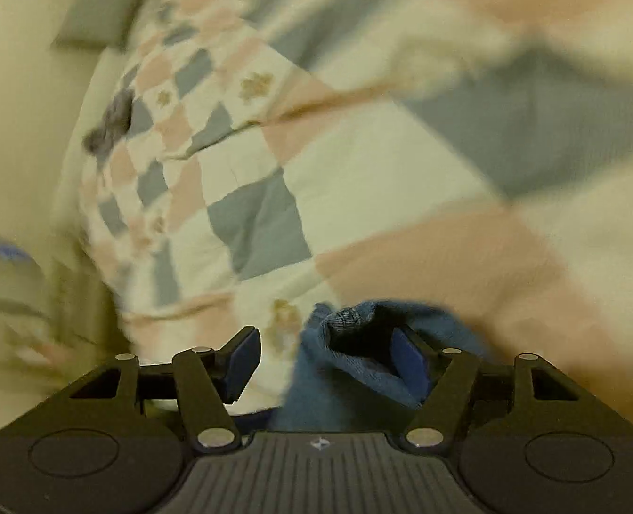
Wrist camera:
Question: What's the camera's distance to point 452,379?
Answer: 77 mm

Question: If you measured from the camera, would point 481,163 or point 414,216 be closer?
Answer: point 481,163

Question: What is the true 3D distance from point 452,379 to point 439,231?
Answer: 135 mm

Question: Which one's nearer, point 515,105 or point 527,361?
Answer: point 527,361

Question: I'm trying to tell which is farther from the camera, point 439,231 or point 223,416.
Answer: point 439,231

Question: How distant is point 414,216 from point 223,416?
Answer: 176 mm

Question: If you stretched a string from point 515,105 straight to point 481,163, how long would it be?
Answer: 41 mm

